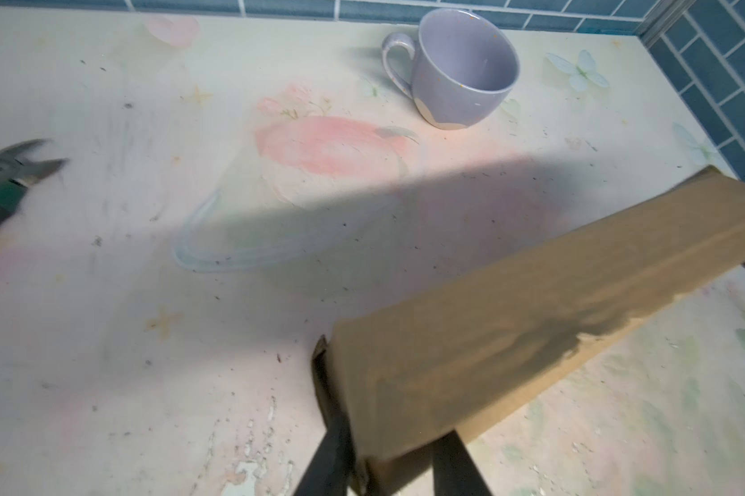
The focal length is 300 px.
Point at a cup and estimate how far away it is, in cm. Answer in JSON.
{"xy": [463, 53], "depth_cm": 36.3}
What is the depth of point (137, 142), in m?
0.279
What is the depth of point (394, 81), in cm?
35.5
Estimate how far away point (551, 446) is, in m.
0.269
